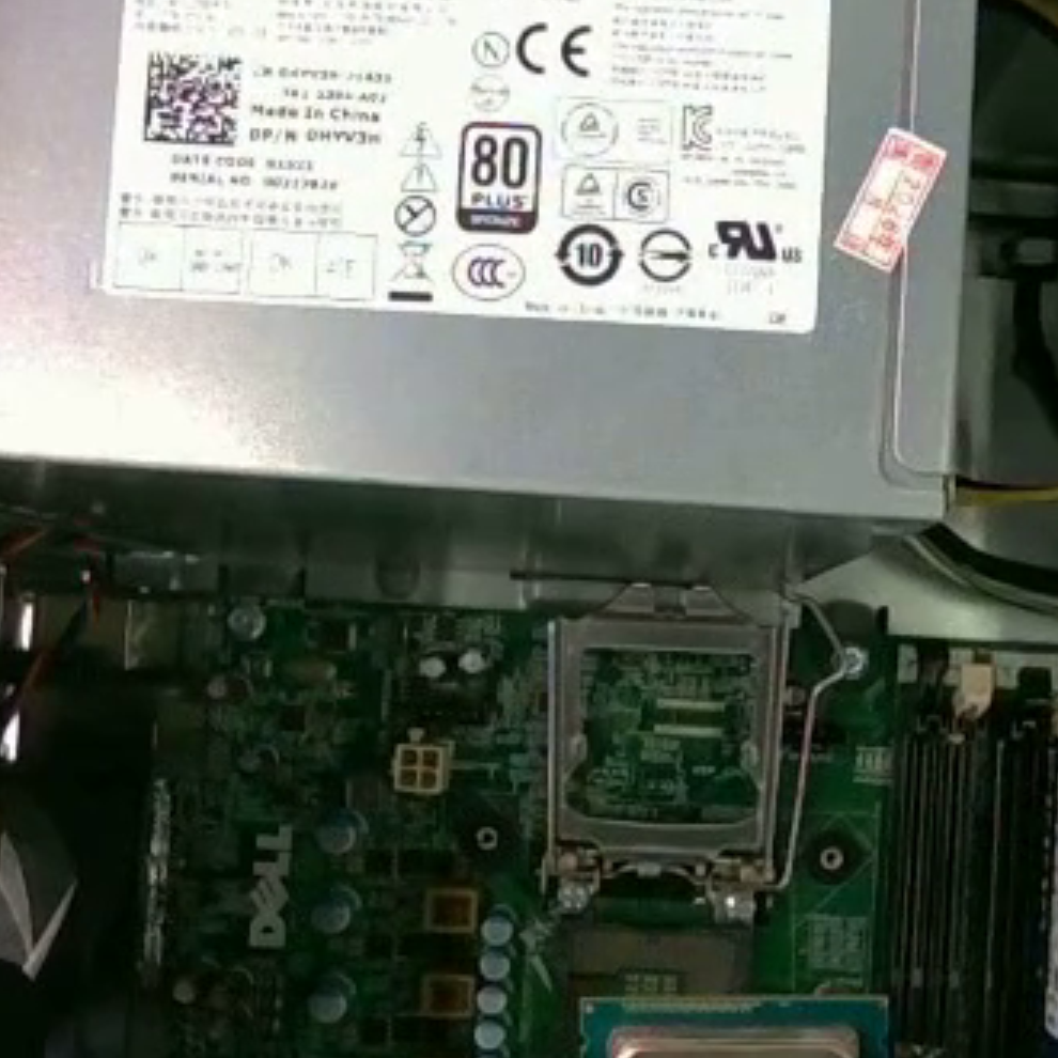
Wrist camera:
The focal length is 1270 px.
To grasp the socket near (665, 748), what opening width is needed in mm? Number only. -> 50
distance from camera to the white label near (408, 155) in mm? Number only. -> 138
